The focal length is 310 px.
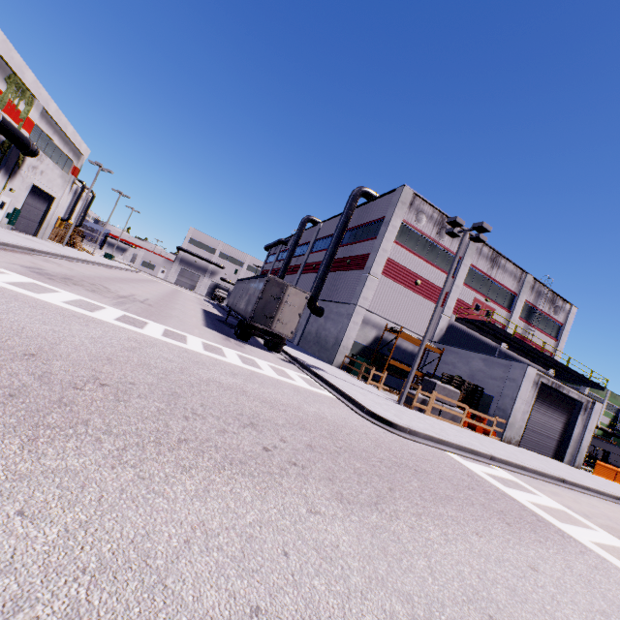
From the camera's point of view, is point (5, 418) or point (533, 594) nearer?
point (5, 418)

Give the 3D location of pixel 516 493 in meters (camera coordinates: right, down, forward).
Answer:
(5.71, 5.07, 8.56)

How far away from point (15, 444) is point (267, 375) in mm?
8095

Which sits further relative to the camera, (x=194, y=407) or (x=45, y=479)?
(x=194, y=407)

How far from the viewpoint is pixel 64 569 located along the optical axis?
6.27 feet

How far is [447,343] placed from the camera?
27.1 m

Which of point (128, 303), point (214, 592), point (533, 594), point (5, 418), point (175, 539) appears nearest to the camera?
point (214, 592)

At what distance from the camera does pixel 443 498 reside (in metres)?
5.84

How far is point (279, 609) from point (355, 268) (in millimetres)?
24906

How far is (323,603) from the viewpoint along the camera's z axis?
8.00 feet

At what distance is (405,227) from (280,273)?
64.1ft

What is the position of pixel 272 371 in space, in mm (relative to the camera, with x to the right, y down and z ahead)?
(-1428, 2355, 11867)

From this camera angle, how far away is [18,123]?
22.7 metres

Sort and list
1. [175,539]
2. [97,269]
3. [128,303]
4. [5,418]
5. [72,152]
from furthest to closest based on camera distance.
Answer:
[72,152] > [97,269] > [128,303] > [5,418] > [175,539]

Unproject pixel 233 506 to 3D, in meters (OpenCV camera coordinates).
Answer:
(-0.77, 1.99, 3.15)

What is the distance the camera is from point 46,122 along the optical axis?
83.8 ft

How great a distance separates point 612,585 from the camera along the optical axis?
16.6ft

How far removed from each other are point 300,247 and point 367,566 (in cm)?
4224

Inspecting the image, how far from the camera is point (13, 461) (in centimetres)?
257

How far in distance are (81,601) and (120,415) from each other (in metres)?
2.53

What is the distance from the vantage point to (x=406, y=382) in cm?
1581

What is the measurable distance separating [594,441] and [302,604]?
66.1 meters

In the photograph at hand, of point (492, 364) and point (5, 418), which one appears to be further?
point (492, 364)
